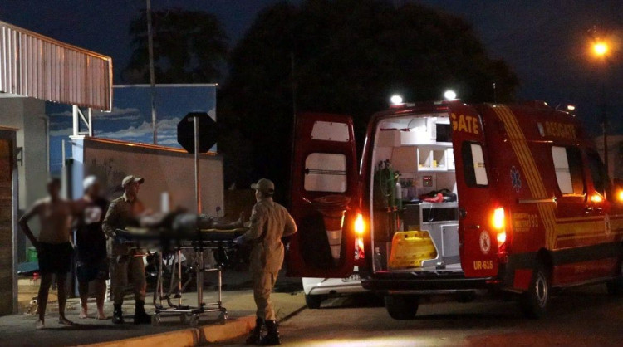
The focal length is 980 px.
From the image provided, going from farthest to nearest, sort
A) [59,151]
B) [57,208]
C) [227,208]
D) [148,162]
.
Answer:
1. [227,208]
2. [59,151]
3. [148,162]
4. [57,208]

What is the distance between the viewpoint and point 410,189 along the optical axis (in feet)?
44.9

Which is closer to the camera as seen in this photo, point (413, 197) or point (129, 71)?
point (413, 197)

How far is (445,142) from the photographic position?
13.7 metres

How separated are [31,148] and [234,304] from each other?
7.43 m

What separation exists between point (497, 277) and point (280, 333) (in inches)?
104

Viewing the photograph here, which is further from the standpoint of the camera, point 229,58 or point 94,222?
point 229,58

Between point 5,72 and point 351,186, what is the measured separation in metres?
4.44

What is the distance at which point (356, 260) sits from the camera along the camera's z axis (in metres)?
11.7

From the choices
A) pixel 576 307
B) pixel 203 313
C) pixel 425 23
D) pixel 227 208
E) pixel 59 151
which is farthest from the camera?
pixel 425 23

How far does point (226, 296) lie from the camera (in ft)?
50.5

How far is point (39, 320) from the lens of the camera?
35.9ft

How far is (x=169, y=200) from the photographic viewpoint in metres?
3.89

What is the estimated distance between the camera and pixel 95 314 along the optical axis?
1262 centimetres

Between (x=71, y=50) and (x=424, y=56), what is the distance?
69.0ft

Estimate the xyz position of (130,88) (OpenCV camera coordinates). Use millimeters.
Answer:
(-4490, -2116, 24250)

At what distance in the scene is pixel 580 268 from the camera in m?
13.1

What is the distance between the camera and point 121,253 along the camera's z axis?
1163 cm

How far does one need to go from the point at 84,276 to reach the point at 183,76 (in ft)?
86.4

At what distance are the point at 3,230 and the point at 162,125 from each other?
11933 mm

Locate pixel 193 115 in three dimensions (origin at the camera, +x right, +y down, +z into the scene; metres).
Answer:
(-1.46, -0.71, 12.05)

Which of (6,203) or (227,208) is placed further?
(227,208)

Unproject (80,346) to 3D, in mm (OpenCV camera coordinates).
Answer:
(-2187, 1643, 9258)
